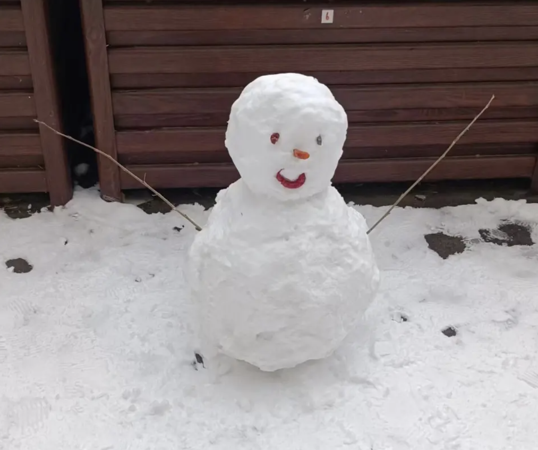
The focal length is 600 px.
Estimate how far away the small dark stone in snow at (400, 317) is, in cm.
222.5
